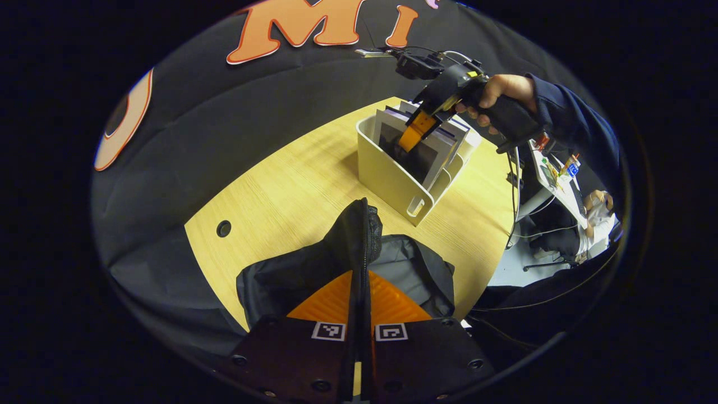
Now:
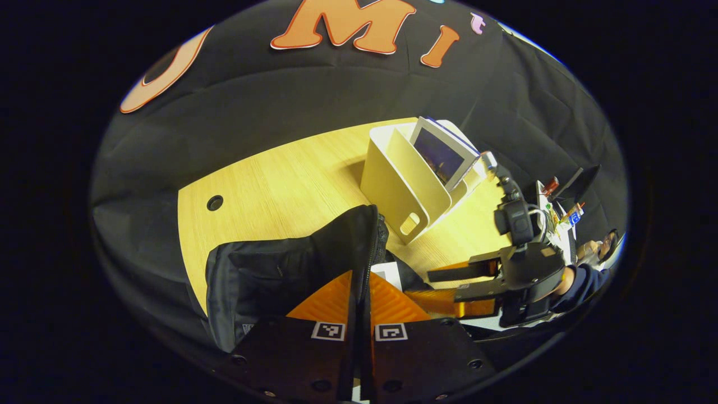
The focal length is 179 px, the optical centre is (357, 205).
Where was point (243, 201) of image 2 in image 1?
[250, 220]
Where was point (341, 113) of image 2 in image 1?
[319, 110]
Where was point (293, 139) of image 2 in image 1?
[279, 147]
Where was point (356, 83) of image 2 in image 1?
[326, 78]
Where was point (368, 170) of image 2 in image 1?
[362, 161]
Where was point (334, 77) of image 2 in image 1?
[302, 77]
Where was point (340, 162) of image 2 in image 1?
[332, 158]
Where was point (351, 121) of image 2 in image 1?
[331, 116]
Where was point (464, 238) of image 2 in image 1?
[471, 209]
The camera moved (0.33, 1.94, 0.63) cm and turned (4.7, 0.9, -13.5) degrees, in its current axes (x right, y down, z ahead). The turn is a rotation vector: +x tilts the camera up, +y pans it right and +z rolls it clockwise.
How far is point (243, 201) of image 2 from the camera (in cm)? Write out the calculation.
Match in image 1: (250, 220)
Lens distortion: too large to triangulate
Depth: about 43.3 cm
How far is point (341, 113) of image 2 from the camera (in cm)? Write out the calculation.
Match in image 1: (319, 110)
Lens distortion: too large to triangulate
Depth: about 57.5 cm
